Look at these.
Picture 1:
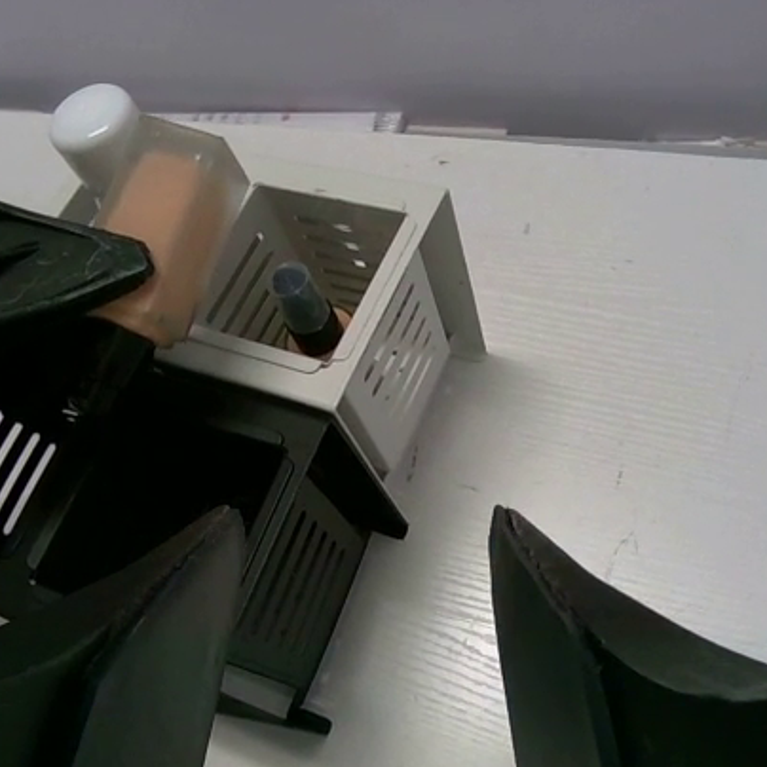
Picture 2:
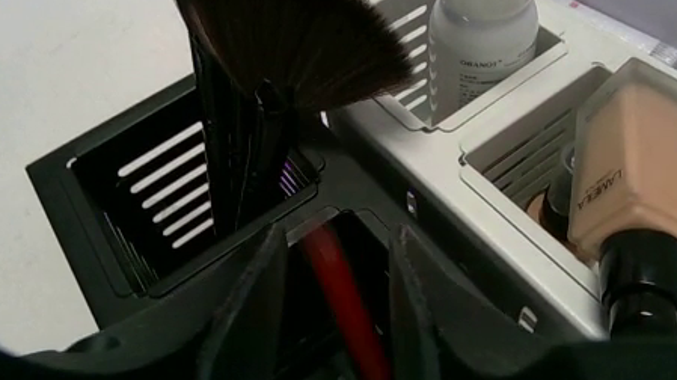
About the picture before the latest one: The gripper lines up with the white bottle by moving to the left.
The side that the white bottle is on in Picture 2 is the right.
